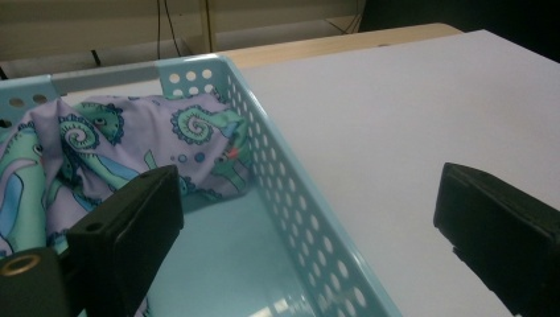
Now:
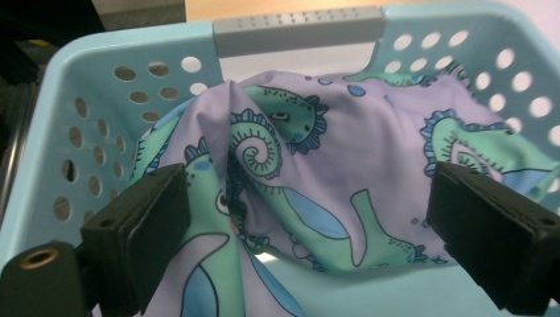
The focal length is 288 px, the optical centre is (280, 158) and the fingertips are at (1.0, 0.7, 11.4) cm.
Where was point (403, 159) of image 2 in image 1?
[159, 127]
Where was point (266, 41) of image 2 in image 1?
[87, 83]
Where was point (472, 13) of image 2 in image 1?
[204, 60]
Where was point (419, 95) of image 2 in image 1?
[183, 102]
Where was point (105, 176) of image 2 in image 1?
out of view
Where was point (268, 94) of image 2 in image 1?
[85, 106]
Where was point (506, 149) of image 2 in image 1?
[224, 118]
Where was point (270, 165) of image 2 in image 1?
[87, 143]
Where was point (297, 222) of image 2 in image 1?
[106, 173]
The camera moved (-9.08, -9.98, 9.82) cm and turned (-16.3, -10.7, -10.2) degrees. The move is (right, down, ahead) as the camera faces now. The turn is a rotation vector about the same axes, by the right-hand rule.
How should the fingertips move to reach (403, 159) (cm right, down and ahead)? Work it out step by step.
Same point in image 1: (159, 127)
Lens distortion: small
Corrected for the turn = (159, 127) rotated by (16.3, 10.7, 10.2) degrees = (226, 26)
Shift in x = 226 − 403 = -177 px
Pixels from centre = 226 − 280 = -54 px
Depth = (focal length × move right − pixels from centre × move ahead) / shift = (288 × (-9.08) − (-54) × 9.82) / (-177) = (-2615.04 − (-530.28)) / (-177) = -2084.76 / (-177) = 11.8 cm
Right of the camera = (x − centre x) × depth / focal length = (403 − 280) × 11.8 / 288 = 5.0 cm
Down from the camera = (y − centre y) × depth / focal length = (159 − 158) × 11.8 / 288 = 0.0 cm
Offset = (right, down, depth) − fingertips = (5.0, 0.0, 11.8) − (1.0, 0.7, 11.4) = (4.0, -0.7, 0.4) cm
Would the fingertips close on that exact spot? maybe
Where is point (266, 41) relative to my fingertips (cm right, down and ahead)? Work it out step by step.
Same point in image 1: (87, 83)
Lens distortion: small
Corrected for the turn = (87, 83) rotated by (16.3, 10.7, 10.2) degrees = (161, -32)
Shift in x = 161 − 266 = -105 px
Pixels from centre = 161 − 280 = -119 px
Depth = (focal length × move right − pixels from centre × move ahead) / shift = (288 × (-9.08) − (-119) × 9.82) / (-105) = (-2615.04 − (-1168.58)) / (-105) = -1446.46 / (-105) = 13.8 cm
Right of the camera = (x − centre x) × depth / focal length = (266 − 280) × 13.8 / 288 = -0.7 cm
Down from the camera = (y − centre y) × depth / focal length = (41 − 158) × 13.8 / 288 = -5.6 cm
Offset = (right, down, depth) − fingertips = (-0.7, -5.6, 13.8) − (1.0, 0.7, 11.4) = (-1.7, -6.3, 2.4) cm
Would the fingertips close on that exact spot? no
